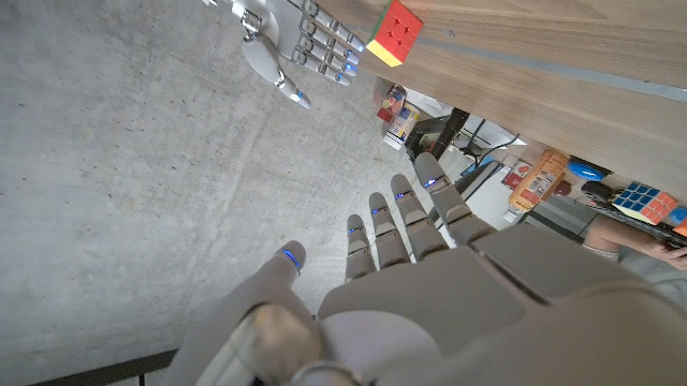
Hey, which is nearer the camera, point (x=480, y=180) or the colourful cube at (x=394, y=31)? the colourful cube at (x=394, y=31)
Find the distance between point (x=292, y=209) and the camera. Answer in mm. about 1154 millimeters
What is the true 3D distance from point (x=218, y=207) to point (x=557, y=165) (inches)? about 43.6 inches
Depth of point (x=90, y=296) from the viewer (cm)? about 82.7 centimeters
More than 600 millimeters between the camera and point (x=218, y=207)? yep
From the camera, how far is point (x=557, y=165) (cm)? about 63.7 centimeters
